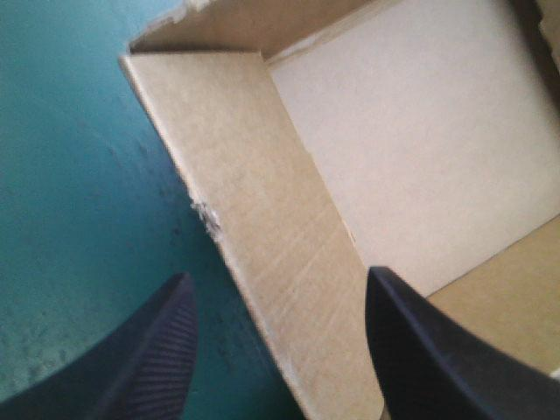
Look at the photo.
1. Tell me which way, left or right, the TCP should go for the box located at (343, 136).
Going by the photo, right.
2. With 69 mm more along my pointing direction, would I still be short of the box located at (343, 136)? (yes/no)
Yes
